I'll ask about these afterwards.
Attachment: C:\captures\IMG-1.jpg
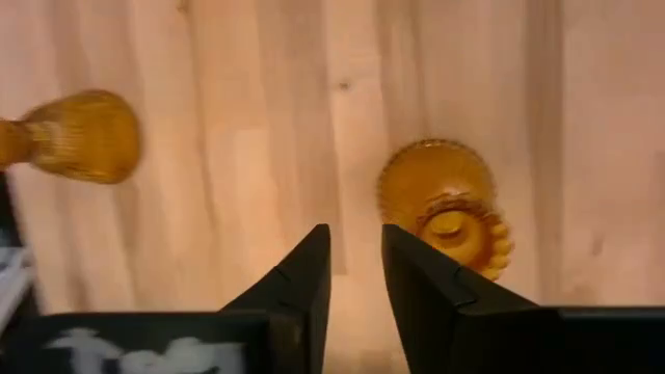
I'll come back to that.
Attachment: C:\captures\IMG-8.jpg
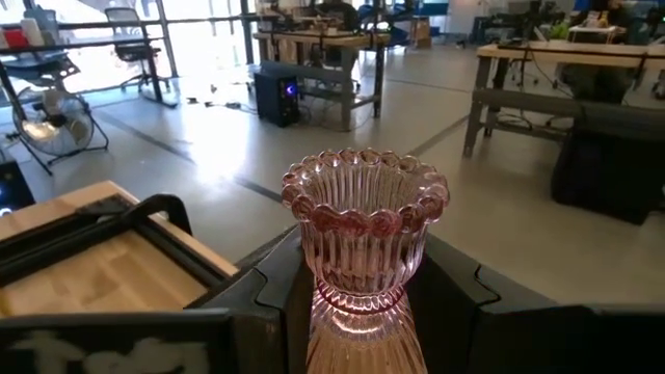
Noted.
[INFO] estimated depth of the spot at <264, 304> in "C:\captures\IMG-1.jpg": 2 in.
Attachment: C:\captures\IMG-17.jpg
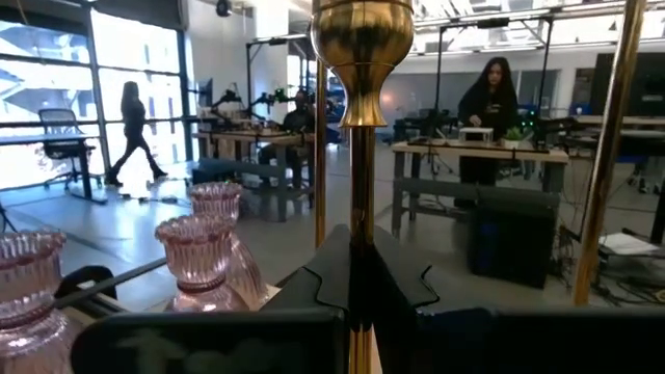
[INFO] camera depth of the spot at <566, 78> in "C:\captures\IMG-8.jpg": 98 in.
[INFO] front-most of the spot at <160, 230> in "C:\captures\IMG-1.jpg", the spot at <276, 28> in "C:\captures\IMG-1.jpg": The spot at <276, 28> in "C:\captures\IMG-1.jpg".
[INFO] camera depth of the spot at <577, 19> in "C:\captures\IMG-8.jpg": 91 in.
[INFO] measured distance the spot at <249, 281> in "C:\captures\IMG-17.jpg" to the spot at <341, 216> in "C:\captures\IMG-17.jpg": 125 in.
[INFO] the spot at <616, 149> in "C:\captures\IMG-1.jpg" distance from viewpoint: 7 in.
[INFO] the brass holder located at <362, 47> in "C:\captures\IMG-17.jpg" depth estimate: 3 in.
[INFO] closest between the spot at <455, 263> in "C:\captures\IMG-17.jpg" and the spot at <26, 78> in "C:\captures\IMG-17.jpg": The spot at <455, 263> in "C:\captures\IMG-17.jpg".
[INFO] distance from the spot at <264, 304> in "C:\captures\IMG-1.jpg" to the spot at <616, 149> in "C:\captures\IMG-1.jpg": 8 in.
